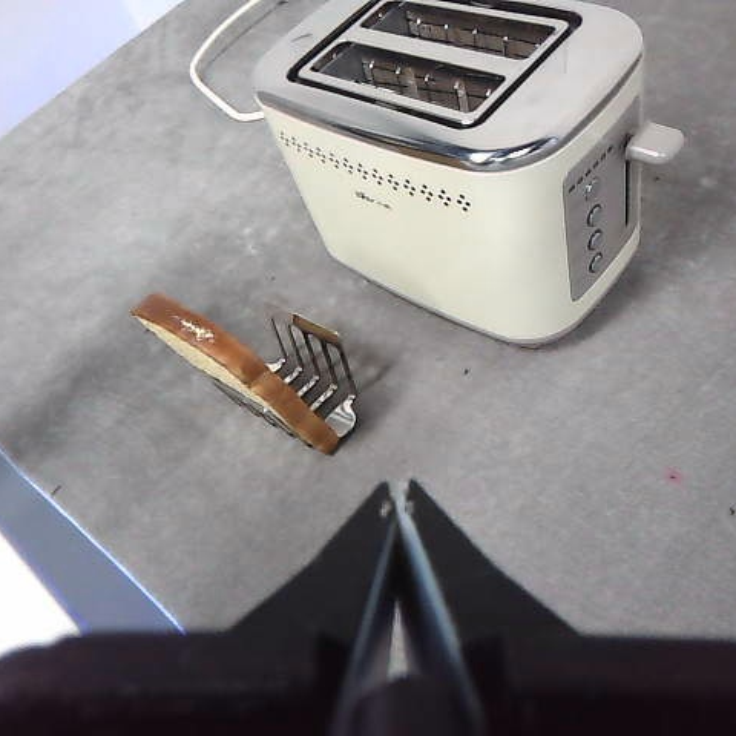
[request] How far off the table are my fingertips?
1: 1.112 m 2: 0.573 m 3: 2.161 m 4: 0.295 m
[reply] 4
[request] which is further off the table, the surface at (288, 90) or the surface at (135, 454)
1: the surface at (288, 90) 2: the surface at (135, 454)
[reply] 1
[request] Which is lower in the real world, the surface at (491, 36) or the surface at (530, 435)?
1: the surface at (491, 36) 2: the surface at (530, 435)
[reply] 2
